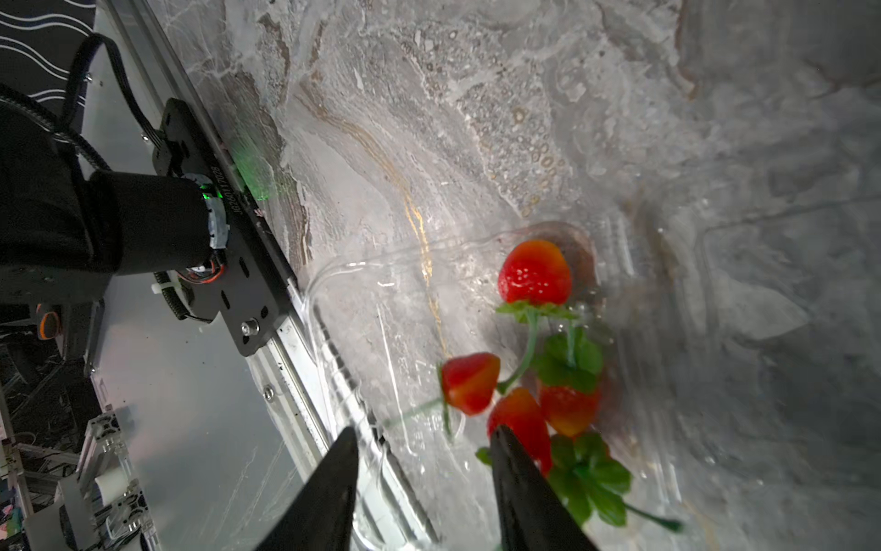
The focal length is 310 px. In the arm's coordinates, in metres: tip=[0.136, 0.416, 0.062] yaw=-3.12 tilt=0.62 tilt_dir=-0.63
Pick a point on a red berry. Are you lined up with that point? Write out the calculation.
Red berry: at (524, 414)
Spot straight below the gripper: (465, 407)
Error right in the picture ≈ 0.021 m
Error up in the picture ≈ 0.001 m
Picture right, in the arm's axes = (cos(yaw), sin(yaw)) = (cos(-3.12), sin(-3.12)) = (-1.000, -0.022)
Picture up, in the arm's axes = (-sin(yaw), cos(yaw)) = (0.022, -1.000)
Move = error right × picture right + error up × picture up = 0.021 × (-1.000, -0.022) + 0.001 × (0.022, -1.000) = (-0.021, -0.001) m
Target = tip + move = (0.136, 0.416) + (-0.021, -0.001) = (0.115, 0.415) m
Distance to move = √((-0.021)² + (-0.001)²) = 0.021 m
Lined up (within 0.02 m)? 0.021 ≥ 0.02, so no
